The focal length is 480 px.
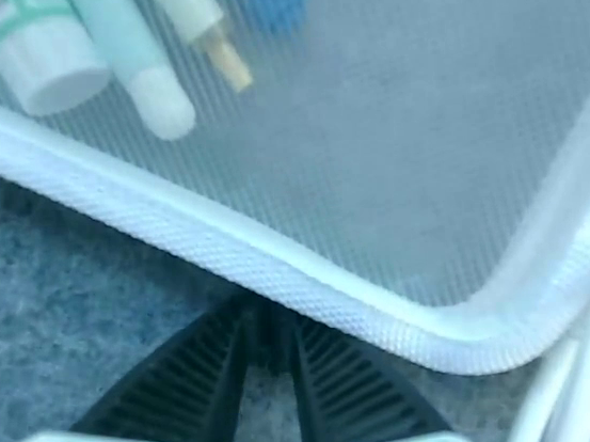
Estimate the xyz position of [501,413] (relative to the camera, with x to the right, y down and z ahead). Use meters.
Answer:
(0.053, 0.049, 0.124)

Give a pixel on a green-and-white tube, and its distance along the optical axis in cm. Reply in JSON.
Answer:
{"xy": [14, 27], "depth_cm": 10.1}

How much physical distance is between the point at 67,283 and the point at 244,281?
0.049 m

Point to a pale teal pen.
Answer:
(122, 49)

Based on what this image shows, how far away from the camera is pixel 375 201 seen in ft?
0.381

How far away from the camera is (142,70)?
0.109 m

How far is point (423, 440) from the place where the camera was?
75mm

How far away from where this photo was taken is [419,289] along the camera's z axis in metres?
0.119

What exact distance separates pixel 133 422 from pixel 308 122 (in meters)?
0.072

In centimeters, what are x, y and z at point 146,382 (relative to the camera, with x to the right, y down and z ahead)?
(-2.7, 3.0, 9.1)

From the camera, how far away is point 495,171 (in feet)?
0.373

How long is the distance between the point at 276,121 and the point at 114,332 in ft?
0.223

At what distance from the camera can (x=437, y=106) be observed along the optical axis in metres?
0.112

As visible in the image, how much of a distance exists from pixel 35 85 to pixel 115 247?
4.1 cm

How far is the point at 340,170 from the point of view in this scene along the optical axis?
116mm

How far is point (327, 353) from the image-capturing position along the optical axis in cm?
10.0
